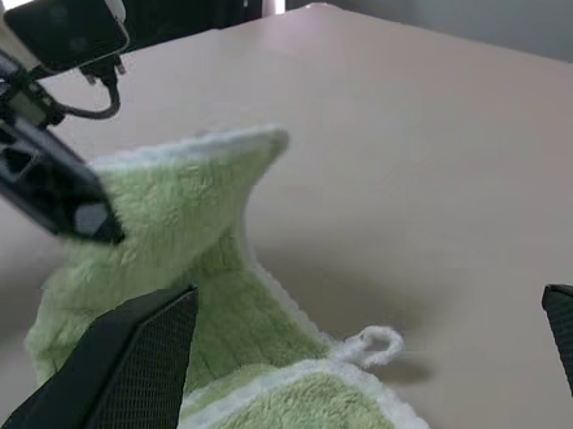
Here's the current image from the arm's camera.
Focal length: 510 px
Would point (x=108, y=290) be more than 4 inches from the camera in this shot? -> Yes
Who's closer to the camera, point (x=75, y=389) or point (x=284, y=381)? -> Point (x=75, y=389)
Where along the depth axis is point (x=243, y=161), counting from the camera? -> 7.8 inches
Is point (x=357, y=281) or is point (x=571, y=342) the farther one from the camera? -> Point (x=357, y=281)
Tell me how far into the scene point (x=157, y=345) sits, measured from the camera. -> 3.2 inches
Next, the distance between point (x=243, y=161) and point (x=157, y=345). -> 4.9 inches
